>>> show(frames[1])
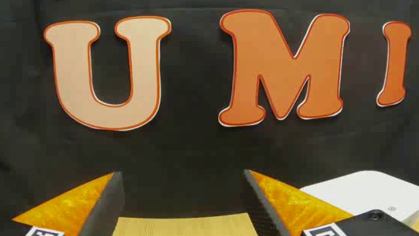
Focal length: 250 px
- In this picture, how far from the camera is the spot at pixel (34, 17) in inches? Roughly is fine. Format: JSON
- {"answer_in": 17}
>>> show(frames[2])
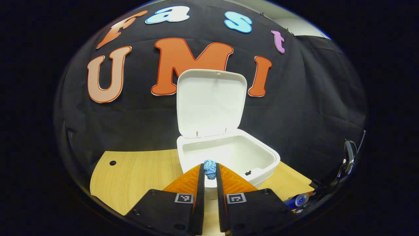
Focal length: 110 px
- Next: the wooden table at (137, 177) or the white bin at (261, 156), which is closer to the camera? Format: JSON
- {"answer": "white bin"}
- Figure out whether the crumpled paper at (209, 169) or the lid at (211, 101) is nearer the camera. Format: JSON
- {"answer": "crumpled paper"}
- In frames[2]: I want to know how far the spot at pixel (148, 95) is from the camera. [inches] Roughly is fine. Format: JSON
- {"answer_in": 16}
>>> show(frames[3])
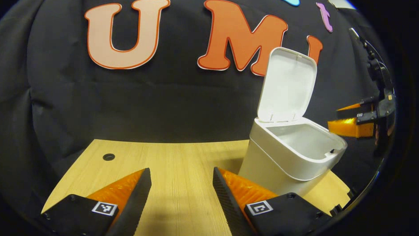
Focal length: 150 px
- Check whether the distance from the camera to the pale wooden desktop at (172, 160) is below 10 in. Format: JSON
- {"answer": false}
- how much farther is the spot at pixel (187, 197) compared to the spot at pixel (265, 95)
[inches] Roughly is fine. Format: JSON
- {"answer_in": 3}
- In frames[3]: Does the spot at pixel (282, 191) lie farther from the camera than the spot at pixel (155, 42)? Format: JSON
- {"answer": false}
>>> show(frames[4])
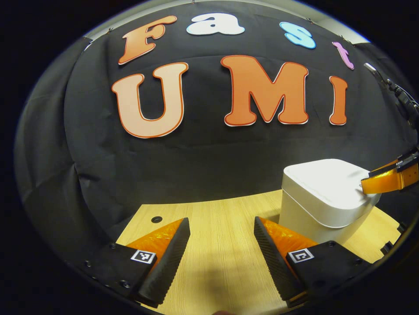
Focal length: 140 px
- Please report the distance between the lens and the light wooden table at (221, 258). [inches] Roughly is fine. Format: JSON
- {"answer_in": 13}
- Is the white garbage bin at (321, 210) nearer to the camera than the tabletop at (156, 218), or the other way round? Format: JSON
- {"answer": "white garbage bin"}
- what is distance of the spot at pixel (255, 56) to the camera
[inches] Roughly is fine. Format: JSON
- {"answer_in": 14}
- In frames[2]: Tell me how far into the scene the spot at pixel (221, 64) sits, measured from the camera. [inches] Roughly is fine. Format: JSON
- {"answer_in": 17}
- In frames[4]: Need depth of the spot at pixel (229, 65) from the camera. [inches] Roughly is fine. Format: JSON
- {"answer_in": 15}
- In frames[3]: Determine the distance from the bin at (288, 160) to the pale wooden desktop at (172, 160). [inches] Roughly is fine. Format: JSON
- {"answer_in": 18}
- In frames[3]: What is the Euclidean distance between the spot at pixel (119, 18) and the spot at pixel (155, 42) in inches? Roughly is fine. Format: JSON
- {"answer_in": 7}
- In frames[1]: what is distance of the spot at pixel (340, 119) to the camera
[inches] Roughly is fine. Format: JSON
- {"answer_in": 24}
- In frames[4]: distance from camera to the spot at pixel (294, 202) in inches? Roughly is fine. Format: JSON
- {"answer_in": 9}
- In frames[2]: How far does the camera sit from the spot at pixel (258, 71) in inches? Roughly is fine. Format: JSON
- {"answer_in": 19}
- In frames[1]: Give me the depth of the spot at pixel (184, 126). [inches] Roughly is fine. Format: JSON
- {"answer_in": 22}
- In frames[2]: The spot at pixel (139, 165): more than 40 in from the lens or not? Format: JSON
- {"answer": false}
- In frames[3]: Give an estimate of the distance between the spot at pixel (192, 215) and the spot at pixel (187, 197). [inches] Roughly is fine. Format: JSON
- {"answer_in": 3}
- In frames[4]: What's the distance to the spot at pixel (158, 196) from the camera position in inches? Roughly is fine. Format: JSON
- {"answer_in": 24}
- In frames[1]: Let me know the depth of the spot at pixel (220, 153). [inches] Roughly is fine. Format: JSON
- {"answer_in": 23}
